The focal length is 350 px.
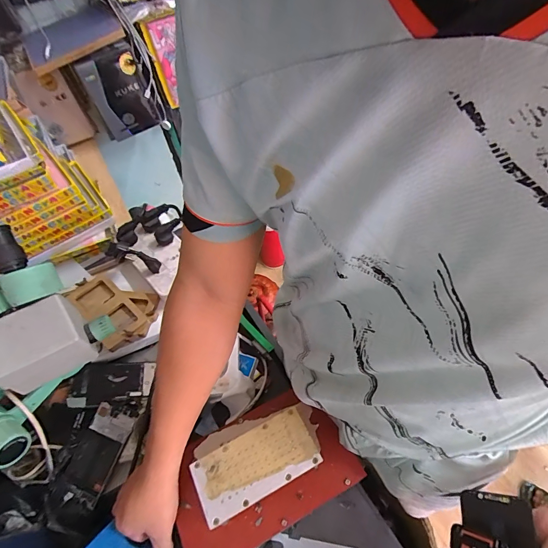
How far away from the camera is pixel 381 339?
0.277 meters

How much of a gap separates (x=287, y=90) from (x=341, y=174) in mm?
59

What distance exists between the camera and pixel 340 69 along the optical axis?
183 mm

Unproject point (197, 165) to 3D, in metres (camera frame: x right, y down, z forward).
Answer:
(-0.065, -0.092, 0.309)

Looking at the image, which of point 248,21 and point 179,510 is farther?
point 179,510

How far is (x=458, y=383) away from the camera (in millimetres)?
242

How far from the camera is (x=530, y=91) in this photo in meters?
0.140

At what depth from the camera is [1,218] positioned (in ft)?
2.117

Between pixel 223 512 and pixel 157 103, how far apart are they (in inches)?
40.16

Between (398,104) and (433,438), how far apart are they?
299 mm

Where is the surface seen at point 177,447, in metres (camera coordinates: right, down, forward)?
(-0.123, 0.224, 0.460)

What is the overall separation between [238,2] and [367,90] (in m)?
0.106

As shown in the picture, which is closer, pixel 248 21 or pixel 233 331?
pixel 248 21

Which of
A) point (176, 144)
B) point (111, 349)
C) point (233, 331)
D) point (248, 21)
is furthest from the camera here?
point (176, 144)

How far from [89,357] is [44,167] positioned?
0.350 m

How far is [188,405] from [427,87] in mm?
420

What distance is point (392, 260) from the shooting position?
0.747 feet

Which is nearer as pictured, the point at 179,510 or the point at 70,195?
the point at 179,510

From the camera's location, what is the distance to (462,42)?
148 mm

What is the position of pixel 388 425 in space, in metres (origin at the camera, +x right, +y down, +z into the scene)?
(0.113, 0.148, 0.337)

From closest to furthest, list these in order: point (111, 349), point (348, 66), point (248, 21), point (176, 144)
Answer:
point (348, 66) → point (248, 21) → point (111, 349) → point (176, 144)

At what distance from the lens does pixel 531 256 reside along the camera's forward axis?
16.6 centimetres

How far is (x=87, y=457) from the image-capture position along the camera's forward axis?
0.576 meters
